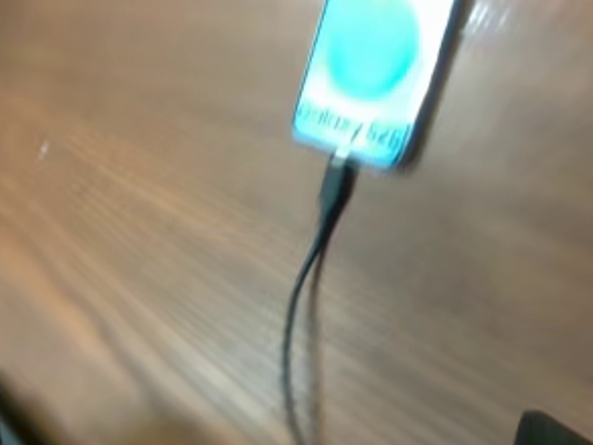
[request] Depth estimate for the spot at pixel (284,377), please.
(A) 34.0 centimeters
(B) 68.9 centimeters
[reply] A
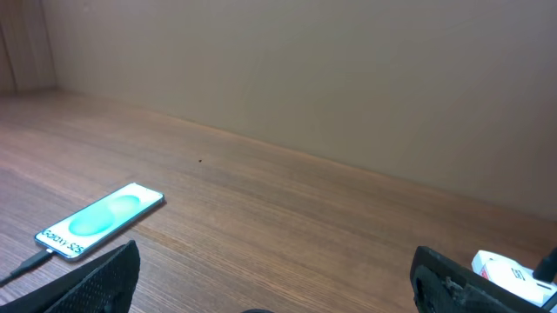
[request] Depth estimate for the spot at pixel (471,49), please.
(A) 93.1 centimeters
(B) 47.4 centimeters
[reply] B
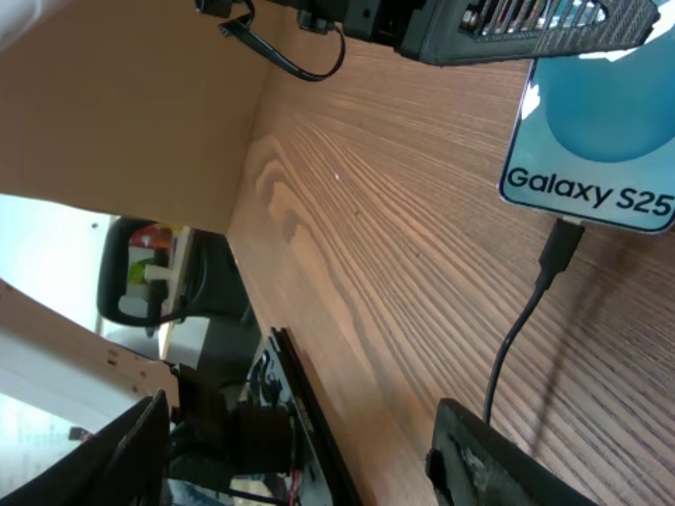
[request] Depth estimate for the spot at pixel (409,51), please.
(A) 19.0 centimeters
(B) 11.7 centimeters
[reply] A
